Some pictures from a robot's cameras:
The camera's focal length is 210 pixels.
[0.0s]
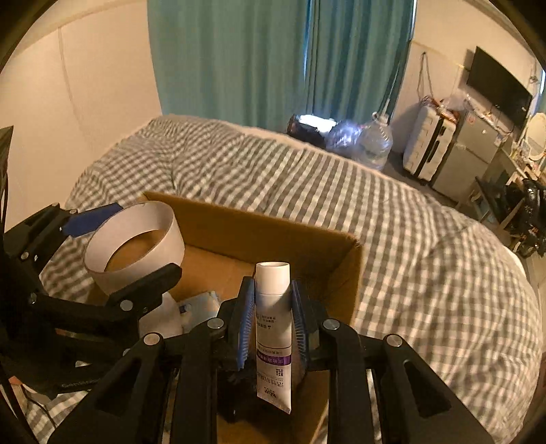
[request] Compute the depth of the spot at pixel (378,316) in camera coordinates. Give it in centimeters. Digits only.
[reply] 20.3
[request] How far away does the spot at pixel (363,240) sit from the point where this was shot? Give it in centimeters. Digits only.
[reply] 27.0
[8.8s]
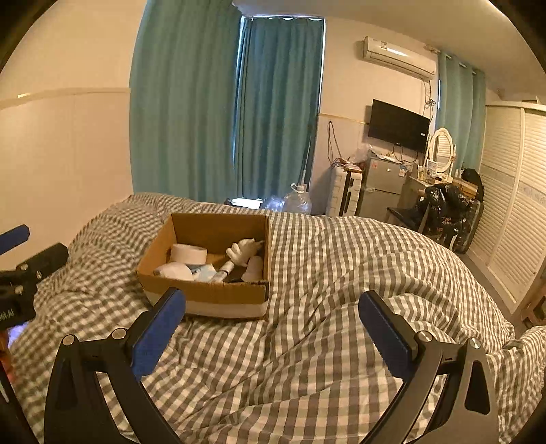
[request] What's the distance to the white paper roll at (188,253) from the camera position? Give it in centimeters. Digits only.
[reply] 36.5
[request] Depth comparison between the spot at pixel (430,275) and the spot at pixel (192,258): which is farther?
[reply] spot at pixel (192,258)
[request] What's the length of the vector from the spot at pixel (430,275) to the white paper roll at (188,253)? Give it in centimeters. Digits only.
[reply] 41.7
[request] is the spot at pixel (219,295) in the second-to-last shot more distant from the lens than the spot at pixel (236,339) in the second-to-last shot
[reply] Yes
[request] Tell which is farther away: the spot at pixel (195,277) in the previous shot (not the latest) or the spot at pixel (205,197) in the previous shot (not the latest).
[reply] spot at pixel (205,197) in the previous shot (not the latest)
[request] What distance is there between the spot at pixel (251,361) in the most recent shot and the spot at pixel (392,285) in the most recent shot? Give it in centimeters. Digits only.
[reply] 21.7
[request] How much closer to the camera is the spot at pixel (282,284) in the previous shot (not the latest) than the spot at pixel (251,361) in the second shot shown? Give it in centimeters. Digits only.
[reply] 13.2
